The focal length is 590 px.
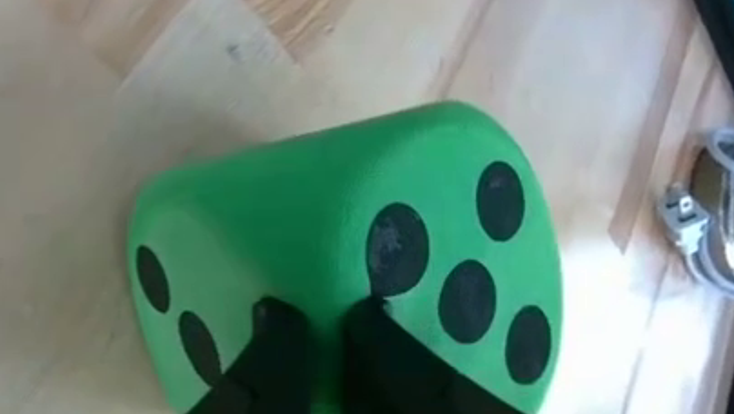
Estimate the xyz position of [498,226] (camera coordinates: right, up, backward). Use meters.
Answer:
(0.025, -0.004, -0.122)

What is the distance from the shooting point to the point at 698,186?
32.8cm

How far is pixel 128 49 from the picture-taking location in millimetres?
129

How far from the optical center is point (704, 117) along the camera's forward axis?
0.333 m

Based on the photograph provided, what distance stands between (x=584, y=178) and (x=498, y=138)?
148 mm

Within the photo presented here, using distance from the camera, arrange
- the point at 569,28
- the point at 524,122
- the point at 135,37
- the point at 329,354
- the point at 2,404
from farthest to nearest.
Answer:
the point at 569,28, the point at 524,122, the point at 135,37, the point at 2,404, the point at 329,354

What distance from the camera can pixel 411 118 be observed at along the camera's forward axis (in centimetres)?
11.1

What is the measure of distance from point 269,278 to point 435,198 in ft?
0.110

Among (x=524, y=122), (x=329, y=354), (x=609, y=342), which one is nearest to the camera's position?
(x=329, y=354)

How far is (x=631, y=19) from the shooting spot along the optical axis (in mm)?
283

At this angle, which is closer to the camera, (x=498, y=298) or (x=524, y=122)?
(x=498, y=298)

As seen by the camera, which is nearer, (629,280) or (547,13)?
(547,13)

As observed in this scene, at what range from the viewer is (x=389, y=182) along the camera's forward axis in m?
0.102

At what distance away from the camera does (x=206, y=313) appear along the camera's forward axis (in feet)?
0.359

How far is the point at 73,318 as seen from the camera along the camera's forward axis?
4.73 inches

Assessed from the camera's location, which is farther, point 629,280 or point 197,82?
point 629,280

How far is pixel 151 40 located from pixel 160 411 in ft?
0.286

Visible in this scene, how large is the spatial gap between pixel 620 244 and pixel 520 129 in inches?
3.36

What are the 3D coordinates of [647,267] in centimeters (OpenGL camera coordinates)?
(12.9, -2.9, -29.4)

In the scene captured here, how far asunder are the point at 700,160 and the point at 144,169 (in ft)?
0.975

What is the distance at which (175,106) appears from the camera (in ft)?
0.449

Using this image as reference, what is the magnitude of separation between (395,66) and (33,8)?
0.340 ft

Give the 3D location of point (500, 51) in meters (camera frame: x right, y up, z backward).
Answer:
(0.046, 0.055, -0.220)
